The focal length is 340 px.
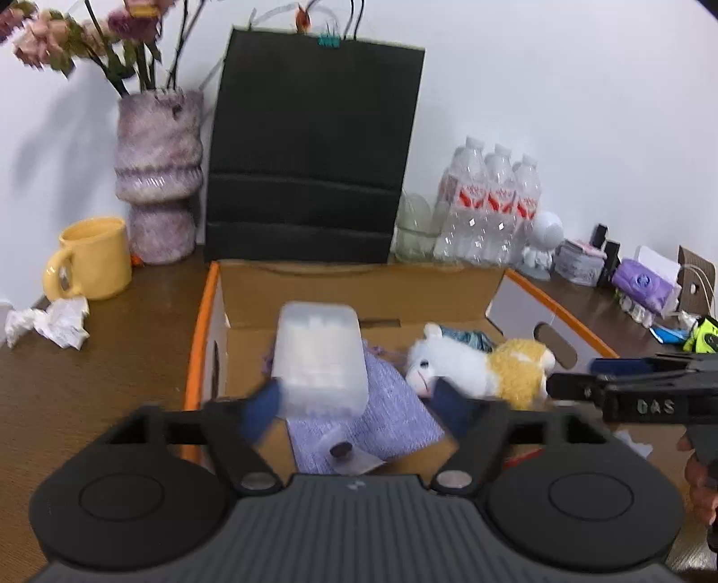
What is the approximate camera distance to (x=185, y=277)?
0.395 metres

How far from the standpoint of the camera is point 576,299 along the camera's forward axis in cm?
53.8

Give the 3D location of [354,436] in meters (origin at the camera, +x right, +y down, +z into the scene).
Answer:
(-0.002, 0.091, 0.213)

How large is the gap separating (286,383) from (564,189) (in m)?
0.696

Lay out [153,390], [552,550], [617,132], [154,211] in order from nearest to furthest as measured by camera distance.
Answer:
[552,550] < [153,390] < [154,211] < [617,132]

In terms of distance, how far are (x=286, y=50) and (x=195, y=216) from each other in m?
0.274

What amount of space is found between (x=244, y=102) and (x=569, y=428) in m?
0.431

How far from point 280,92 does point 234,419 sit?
1.285ft

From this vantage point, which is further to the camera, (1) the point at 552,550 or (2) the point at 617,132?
(2) the point at 617,132

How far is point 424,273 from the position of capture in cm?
34.8

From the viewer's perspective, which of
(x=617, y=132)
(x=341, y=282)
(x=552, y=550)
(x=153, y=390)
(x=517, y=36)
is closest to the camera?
(x=552, y=550)

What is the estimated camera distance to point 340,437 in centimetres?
21.0

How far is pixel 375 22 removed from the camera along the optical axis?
391mm

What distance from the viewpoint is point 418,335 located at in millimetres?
357

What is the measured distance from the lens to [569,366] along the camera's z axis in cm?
28.5

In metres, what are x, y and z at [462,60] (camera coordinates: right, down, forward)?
(0.180, -0.409, 0.441)

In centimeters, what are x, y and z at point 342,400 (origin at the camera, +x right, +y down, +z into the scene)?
(-1.0, 6.6, 21.4)

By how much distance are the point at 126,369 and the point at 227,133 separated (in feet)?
0.960

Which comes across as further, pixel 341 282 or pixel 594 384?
pixel 341 282

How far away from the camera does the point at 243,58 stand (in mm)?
313

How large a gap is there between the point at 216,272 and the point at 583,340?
1.128ft

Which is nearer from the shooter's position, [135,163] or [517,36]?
[135,163]

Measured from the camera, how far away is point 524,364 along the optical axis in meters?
0.232
